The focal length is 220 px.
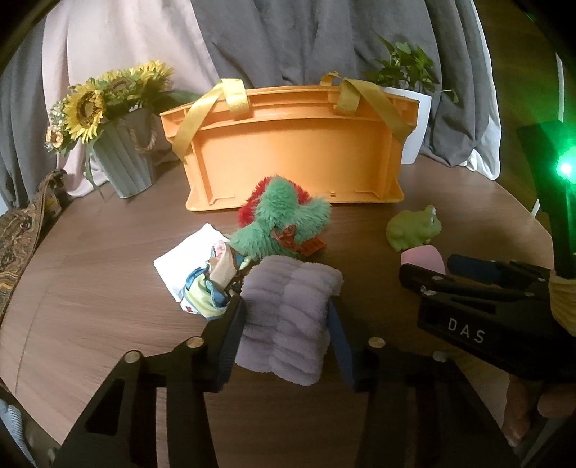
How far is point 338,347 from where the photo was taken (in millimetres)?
86

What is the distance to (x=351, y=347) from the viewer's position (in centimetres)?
7.3

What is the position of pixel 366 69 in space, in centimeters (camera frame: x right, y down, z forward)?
(20.0, -43.3, 39.0)

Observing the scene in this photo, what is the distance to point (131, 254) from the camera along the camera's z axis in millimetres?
231

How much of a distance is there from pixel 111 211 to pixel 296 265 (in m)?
0.405

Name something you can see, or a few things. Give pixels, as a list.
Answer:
- round wooden bench [90,306]

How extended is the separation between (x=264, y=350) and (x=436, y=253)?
0.156m

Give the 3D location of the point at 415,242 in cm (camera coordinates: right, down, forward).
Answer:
(13.1, -0.2, 19.5)

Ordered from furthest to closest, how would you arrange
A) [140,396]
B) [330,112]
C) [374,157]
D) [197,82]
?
[197,82], [374,157], [330,112], [140,396]

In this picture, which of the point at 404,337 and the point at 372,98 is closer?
the point at 404,337

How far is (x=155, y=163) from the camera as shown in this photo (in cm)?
48.0

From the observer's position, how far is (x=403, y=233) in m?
0.199

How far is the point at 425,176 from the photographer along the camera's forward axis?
341mm

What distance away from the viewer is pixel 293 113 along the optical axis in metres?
0.192

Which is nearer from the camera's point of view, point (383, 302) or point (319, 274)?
point (319, 274)

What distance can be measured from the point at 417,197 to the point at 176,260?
33.2 cm

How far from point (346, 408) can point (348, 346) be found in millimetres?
77

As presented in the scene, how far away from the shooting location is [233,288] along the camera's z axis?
17.1 centimetres
